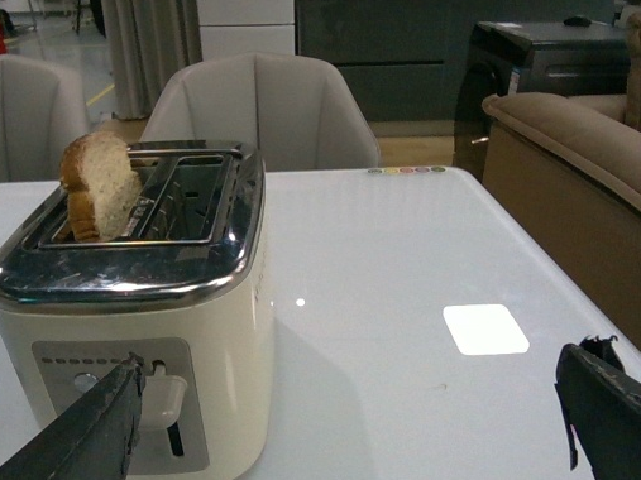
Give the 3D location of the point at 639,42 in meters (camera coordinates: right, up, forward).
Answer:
(0.955, 0.595, 1.575)

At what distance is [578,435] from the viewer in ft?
0.317

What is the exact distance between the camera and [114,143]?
370 millimetres

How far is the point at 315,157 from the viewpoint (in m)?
1.046

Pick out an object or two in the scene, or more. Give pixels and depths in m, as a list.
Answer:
- toaster (135, 306): 0.245 m
- lever (162, 394): 0.251 m
- sofa (591, 166): 1.213 m

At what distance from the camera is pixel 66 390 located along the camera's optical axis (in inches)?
10.57

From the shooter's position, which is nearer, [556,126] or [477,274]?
[477,274]

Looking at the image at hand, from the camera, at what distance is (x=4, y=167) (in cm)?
103.3

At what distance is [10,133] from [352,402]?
0.954 metres

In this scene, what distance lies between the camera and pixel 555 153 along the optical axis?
4.415ft

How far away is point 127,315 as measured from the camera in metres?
0.246

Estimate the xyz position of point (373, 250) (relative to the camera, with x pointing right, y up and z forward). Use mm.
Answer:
(67, -14, 651)

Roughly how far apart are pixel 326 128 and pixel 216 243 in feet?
2.521

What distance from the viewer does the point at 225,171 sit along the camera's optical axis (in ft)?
1.276

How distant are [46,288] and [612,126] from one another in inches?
53.79

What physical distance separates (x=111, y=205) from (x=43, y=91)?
2.639 feet

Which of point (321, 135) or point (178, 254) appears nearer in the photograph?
point (178, 254)

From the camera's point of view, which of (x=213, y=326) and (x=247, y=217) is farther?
(x=247, y=217)
